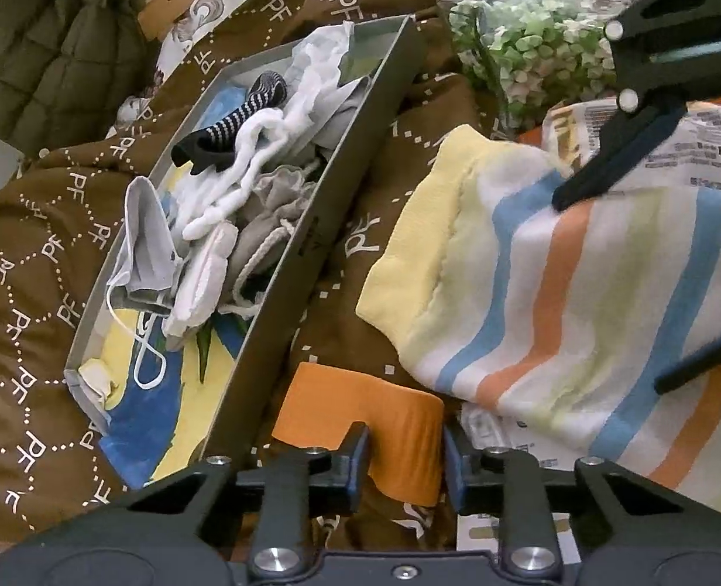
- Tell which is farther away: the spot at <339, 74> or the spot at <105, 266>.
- The spot at <105, 266>.
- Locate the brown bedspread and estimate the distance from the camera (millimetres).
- <38, 287>, 375mm
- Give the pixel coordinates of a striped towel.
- <606, 299>
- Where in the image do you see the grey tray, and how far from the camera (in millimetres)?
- <307, 252>, 240mm
